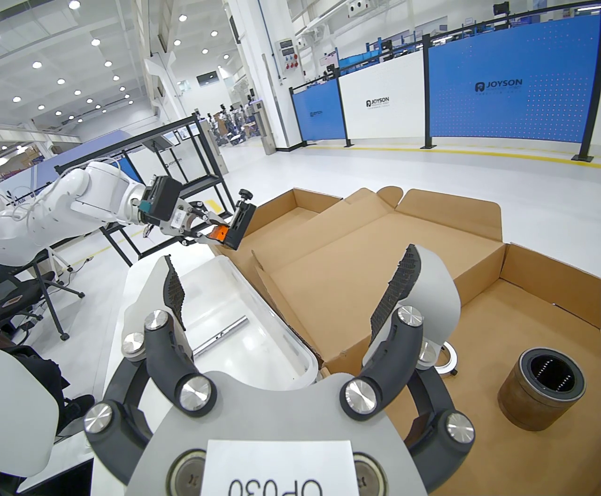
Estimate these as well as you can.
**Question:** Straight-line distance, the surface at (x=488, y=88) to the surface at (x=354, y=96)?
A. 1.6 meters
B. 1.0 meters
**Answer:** A.

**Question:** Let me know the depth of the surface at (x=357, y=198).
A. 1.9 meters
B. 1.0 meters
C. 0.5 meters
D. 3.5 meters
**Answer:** C.

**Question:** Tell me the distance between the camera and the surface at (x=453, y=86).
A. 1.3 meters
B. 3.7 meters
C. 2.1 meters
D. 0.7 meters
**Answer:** C.

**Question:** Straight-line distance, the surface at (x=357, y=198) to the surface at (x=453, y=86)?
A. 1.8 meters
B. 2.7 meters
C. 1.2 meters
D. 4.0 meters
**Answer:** B.

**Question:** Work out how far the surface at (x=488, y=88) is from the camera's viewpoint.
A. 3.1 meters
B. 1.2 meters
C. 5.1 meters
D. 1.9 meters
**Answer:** D.

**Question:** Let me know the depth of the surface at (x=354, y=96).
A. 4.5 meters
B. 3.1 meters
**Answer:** B.

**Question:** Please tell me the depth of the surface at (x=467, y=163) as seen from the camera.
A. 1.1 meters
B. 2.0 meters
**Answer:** B.

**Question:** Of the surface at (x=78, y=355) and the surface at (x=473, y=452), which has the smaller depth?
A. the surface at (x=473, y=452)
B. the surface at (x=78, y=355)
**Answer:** A.

